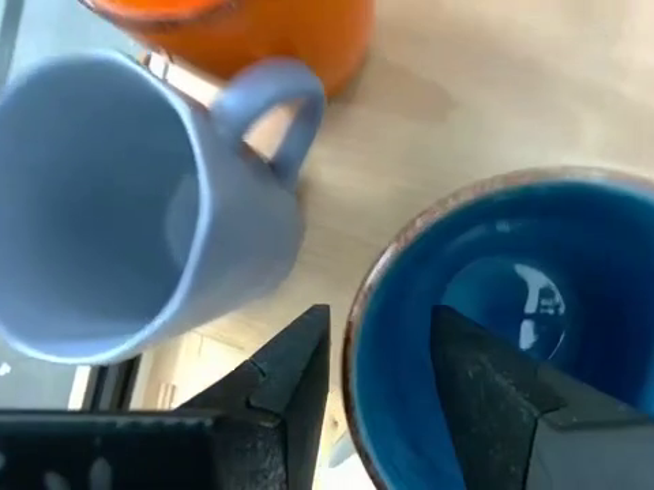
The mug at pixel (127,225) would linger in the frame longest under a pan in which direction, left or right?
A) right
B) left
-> B
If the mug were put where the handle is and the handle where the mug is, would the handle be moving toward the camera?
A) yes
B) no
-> B
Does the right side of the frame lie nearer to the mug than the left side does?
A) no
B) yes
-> A
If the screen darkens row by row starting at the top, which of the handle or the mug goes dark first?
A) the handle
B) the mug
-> A
